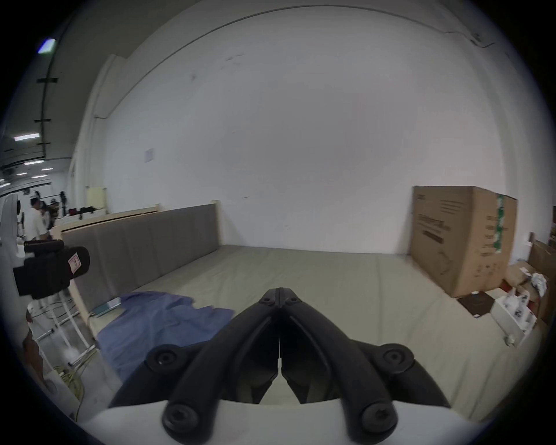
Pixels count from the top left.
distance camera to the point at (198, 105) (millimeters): 1208
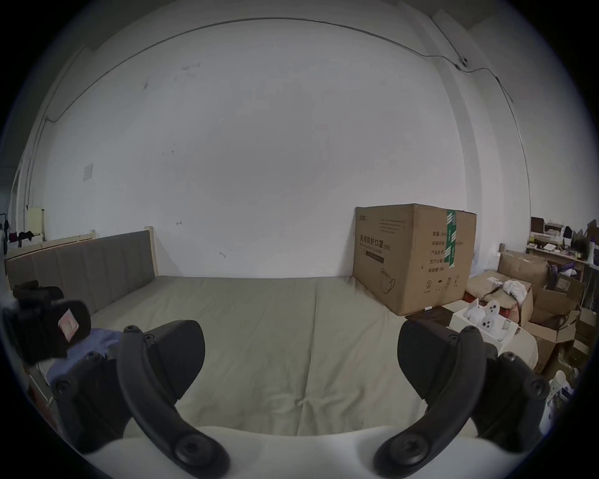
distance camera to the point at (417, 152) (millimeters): 1171
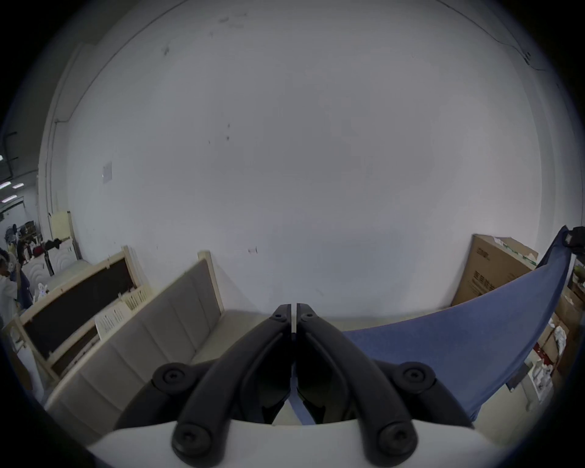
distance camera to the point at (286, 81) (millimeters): 559
